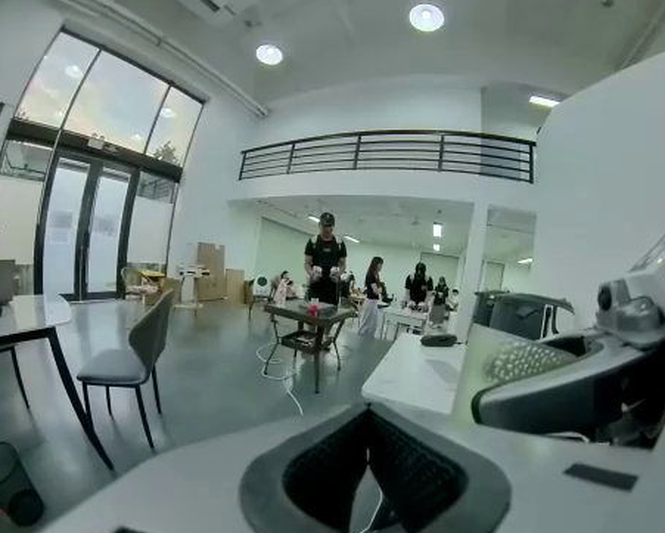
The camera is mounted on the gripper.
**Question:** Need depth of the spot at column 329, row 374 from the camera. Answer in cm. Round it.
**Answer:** 207cm

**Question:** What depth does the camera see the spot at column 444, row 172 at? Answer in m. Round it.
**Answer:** 3.17m

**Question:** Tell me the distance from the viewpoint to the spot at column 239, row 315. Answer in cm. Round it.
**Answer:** 408cm

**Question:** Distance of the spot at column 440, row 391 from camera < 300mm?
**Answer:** no

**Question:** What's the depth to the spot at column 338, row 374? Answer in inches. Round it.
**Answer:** 82in

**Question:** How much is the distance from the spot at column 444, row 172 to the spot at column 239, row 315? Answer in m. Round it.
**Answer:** 4.37m

